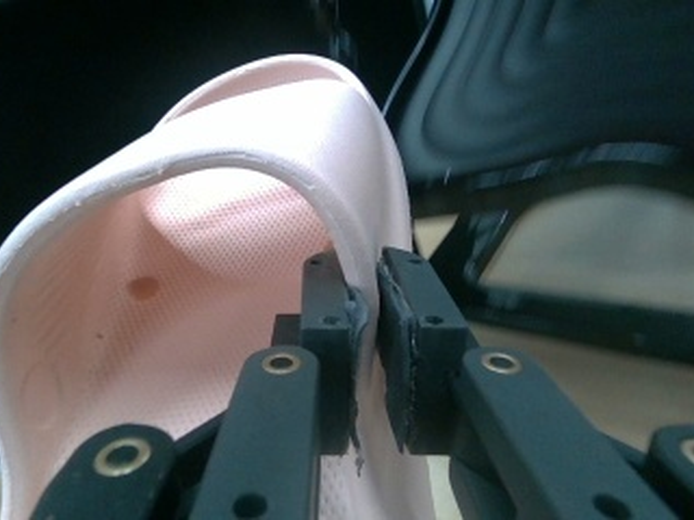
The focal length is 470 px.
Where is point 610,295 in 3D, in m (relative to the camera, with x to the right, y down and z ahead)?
(0.157, 0.021, 0.288)

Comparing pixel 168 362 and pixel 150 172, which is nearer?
pixel 150 172

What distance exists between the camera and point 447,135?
0.280 m

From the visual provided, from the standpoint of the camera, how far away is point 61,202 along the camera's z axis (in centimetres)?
8.7

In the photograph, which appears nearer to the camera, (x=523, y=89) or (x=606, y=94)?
(x=606, y=94)

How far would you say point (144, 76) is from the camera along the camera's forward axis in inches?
39.92

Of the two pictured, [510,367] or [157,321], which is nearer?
[510,367]

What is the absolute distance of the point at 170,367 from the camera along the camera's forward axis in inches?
6.08

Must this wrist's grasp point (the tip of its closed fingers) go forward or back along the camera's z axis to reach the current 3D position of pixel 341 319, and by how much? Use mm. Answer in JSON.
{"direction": "back", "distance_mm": 35}

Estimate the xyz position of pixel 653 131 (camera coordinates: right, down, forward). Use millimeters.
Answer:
(129, -54, 204)

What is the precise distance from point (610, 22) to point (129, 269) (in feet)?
0.873

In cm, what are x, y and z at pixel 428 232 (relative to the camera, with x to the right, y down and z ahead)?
(6.8, -2.3, 40.6)

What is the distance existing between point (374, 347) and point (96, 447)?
0.050m

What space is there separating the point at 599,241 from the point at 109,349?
1.022 feet

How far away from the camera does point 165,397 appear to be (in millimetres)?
144

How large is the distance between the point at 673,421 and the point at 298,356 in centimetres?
22.2

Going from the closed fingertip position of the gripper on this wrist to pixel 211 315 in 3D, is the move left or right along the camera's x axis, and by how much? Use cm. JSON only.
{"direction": "left", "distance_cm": 5.2}

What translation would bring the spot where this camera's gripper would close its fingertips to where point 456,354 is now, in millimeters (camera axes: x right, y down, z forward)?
(14, 8, -38)

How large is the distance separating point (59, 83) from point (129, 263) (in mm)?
984

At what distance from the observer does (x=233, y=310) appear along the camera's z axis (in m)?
0.169

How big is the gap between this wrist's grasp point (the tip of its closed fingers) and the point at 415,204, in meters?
0.151

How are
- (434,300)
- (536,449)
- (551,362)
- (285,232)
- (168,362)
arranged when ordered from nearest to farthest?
(536,449) → (434,300) → (168,362) → (285,232) → (551,362)

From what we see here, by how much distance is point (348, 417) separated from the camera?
0.077 m

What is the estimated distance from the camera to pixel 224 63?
1104 mm

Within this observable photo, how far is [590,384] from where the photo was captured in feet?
0.810

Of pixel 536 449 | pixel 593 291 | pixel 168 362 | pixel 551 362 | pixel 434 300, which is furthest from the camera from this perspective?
pixel 593 291

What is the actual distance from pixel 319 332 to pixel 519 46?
270 mm
